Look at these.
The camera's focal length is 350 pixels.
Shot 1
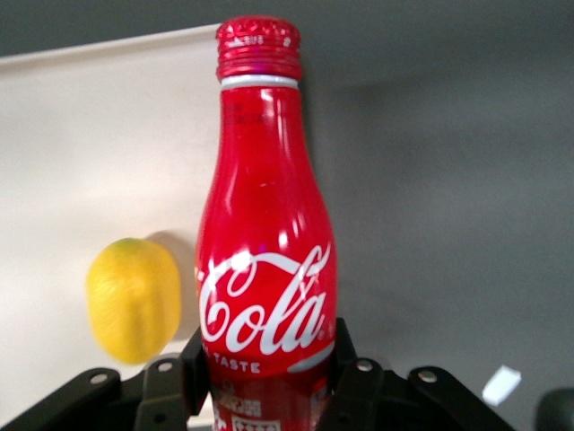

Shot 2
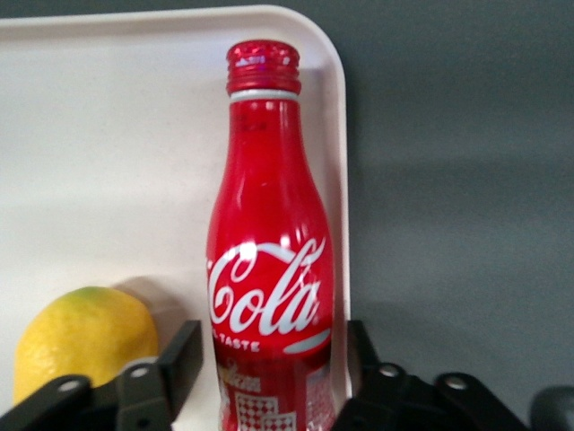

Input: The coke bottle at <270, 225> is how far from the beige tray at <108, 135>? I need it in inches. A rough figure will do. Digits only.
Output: 4
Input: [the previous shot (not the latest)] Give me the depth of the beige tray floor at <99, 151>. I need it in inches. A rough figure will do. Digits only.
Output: 9
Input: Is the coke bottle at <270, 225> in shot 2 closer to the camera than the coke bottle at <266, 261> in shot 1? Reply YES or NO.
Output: NO
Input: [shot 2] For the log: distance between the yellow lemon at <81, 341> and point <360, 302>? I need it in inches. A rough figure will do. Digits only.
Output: 5
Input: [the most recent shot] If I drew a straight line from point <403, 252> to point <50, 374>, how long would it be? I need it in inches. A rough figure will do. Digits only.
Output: 6
